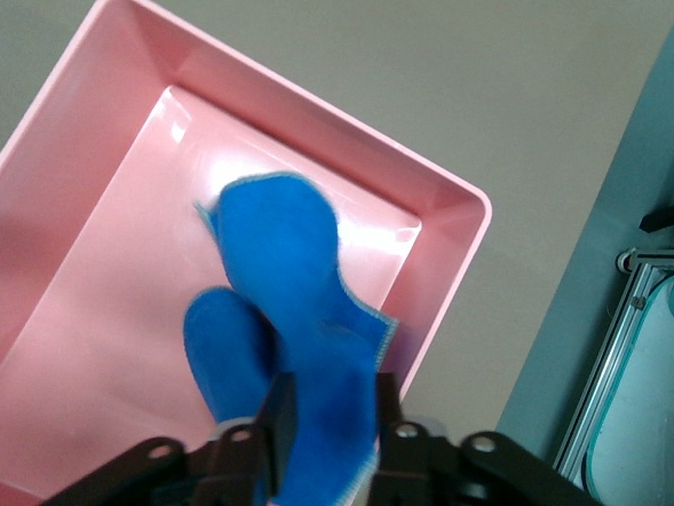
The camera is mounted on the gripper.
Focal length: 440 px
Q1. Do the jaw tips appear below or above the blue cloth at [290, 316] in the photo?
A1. Below

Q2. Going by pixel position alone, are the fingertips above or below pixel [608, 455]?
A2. Above

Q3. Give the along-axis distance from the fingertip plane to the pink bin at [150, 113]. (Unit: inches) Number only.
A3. 6.8

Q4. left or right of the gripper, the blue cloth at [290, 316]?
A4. left

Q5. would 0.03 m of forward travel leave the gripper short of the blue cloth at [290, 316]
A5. Yes

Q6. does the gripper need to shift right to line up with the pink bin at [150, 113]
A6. No

